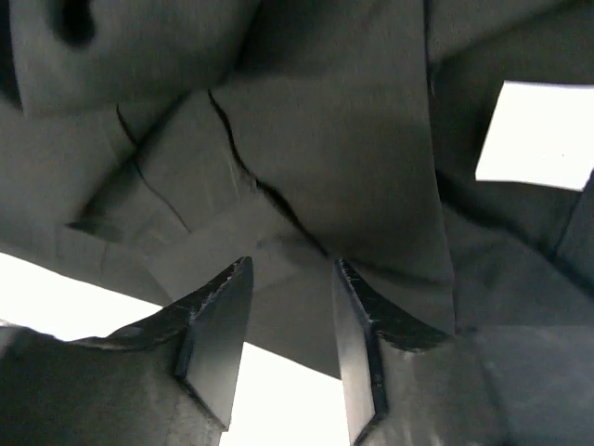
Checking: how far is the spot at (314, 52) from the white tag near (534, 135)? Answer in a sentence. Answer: The spot at (314, 52) and the white tag near (534, 135) sit about 0.071 m from each other.
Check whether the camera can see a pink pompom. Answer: No
